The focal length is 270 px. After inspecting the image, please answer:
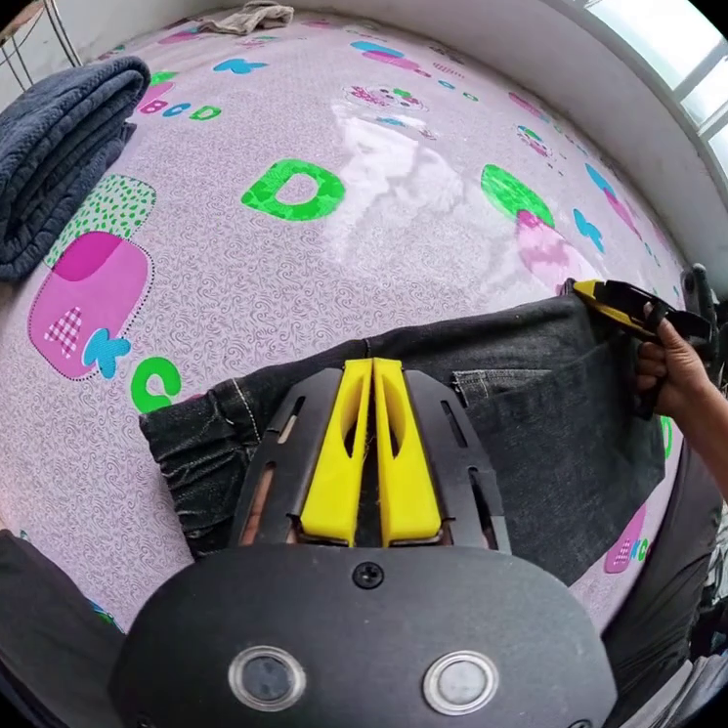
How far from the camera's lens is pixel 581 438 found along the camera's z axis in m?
0.18

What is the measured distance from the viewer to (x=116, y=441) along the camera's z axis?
119 mm

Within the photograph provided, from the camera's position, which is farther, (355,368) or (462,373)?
(462,373)

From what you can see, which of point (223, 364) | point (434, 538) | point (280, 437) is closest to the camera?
point (434, 538)

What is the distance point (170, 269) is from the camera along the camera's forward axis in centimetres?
15.1

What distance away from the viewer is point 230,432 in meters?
0.10

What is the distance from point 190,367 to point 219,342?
23mm

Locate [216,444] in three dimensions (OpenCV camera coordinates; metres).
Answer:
(-0.059, 0.032, 0.098)

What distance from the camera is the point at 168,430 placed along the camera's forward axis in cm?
9.3

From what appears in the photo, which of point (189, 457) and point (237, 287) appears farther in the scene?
point (237, 287)

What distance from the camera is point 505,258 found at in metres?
0.22

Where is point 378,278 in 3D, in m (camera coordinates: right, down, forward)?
(0.010, -0.059, 0.184)

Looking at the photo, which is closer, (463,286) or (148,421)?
(148,421)

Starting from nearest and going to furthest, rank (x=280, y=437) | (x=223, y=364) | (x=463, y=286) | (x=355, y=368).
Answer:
1. (x=280, y=437)
2. (x=355, y=368)
3. (x=223, y=364)
4. (x=463, y=286)

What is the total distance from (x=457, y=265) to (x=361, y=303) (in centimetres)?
9.2

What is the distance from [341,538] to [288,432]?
0.04 meters

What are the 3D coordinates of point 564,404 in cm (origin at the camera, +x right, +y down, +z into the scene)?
(15.4, 3.0, 17.7)

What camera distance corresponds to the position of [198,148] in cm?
18.1

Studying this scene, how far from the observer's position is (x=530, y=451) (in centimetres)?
15.7

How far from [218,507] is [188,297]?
0.13 metres

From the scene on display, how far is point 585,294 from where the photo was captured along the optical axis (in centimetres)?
21.6

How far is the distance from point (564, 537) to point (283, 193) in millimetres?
336

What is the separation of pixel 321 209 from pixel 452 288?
11.6cm
